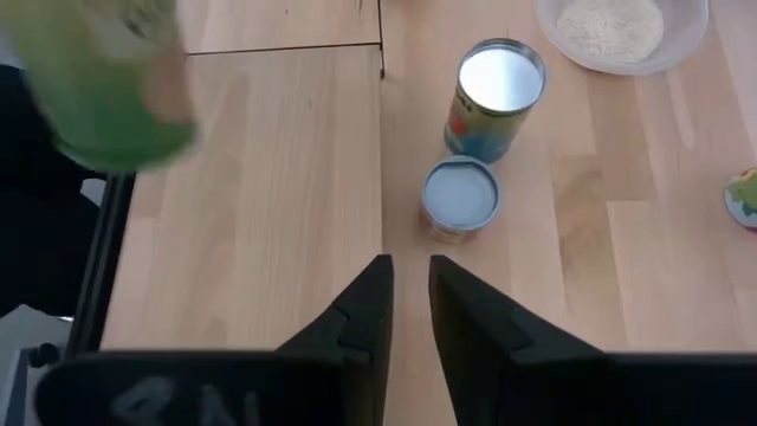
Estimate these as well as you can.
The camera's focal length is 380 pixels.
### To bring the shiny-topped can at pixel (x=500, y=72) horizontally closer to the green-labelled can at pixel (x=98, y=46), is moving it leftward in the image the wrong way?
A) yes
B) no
B

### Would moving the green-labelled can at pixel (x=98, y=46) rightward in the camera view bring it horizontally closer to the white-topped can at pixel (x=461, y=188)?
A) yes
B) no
A

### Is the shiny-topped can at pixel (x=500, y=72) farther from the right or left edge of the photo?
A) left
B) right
A

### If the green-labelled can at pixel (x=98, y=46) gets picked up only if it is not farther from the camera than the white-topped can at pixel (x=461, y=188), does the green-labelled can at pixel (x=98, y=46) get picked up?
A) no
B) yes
B

